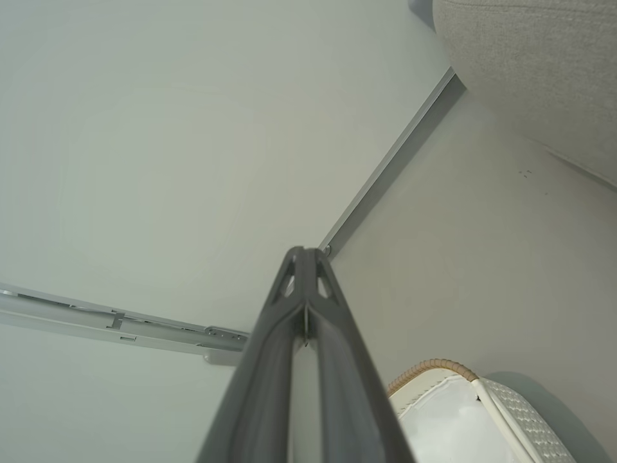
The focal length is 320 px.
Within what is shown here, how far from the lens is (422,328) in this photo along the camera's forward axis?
596mm

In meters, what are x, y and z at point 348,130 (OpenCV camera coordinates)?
(0.084, -0.215, 0.677)

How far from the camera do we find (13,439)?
0.537 m

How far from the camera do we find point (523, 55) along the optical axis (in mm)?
243

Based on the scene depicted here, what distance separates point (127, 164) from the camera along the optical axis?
62.3cm

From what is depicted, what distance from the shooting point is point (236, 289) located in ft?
2.926

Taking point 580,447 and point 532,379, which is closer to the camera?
point 580,447

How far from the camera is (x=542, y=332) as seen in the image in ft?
1.428

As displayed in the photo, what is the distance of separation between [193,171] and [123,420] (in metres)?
0.544

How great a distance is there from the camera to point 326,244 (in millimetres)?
855

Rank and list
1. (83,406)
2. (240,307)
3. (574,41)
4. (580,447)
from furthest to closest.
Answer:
(240,307) > (83,406) > (580,447) > (574,41)

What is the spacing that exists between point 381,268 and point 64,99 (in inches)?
28.12

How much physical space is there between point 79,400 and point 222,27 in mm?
773

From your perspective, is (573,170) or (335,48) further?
(335,48)

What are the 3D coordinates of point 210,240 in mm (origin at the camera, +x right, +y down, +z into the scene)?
(-244, 22, 775)

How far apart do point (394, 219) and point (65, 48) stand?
714mm

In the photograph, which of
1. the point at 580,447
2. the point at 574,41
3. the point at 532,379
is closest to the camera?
the point at 574,41

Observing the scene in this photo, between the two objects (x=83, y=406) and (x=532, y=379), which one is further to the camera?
(x=83, y=406)

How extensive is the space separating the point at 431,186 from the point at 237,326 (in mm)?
694

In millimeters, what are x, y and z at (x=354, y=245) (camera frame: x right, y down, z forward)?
(123, 39, 857)

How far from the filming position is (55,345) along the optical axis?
659mm

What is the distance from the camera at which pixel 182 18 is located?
1.657 ft

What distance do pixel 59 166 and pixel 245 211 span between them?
384 millimetres
